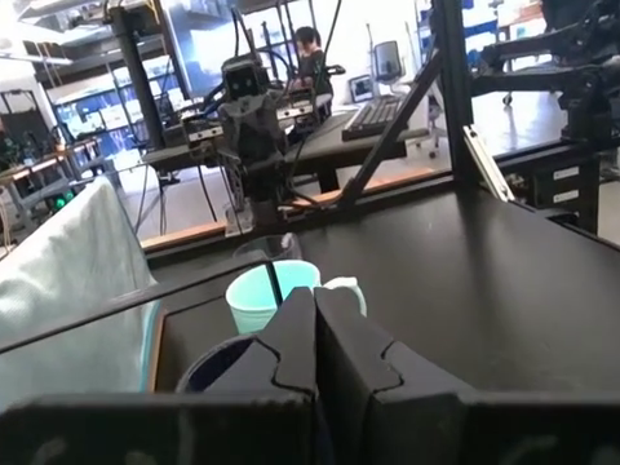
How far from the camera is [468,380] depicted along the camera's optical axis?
345mm

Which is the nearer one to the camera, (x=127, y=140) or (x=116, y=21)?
(x=116, y=21)

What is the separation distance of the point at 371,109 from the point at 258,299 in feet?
3.33

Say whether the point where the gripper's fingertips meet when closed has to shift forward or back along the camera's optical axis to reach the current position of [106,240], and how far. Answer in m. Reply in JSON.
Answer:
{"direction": "forward", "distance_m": 0.240}

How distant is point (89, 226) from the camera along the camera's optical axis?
12.78 inches

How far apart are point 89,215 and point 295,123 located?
364 millimetres

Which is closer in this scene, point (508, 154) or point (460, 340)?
point (460, 340)

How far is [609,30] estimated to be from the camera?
0.74 metres

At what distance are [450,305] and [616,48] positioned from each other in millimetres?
618

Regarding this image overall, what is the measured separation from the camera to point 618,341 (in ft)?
1.16

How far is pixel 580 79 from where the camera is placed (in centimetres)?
76.0

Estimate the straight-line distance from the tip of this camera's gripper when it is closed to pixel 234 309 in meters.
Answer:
0.25

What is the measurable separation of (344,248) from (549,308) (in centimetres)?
28.3

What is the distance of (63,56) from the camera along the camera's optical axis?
14.011ft

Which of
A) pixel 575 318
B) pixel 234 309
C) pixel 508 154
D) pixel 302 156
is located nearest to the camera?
pixel 234 309

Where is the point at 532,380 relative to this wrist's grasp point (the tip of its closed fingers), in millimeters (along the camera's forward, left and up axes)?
(224, -170, -94)

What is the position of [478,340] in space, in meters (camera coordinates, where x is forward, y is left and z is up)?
(0.387, -0.150, -0.097)

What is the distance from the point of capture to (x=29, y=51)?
4124 mm

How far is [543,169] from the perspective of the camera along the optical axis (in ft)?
2.58

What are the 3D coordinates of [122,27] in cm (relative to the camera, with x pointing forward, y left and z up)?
(106.6, 49.8, 54.2)

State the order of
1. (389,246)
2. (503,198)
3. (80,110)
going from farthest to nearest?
(80,110) → (503,198) → (389,246)

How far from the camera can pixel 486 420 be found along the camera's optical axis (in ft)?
0.12

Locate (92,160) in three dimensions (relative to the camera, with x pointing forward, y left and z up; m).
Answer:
(4.390, 2.389, 0.787)

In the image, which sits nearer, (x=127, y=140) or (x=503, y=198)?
(x=503, y=198)

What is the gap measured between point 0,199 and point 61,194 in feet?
2.31

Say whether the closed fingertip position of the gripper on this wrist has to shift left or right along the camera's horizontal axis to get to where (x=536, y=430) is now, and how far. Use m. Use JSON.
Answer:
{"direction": "right", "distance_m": 0.019}

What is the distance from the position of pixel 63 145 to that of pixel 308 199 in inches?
175.84
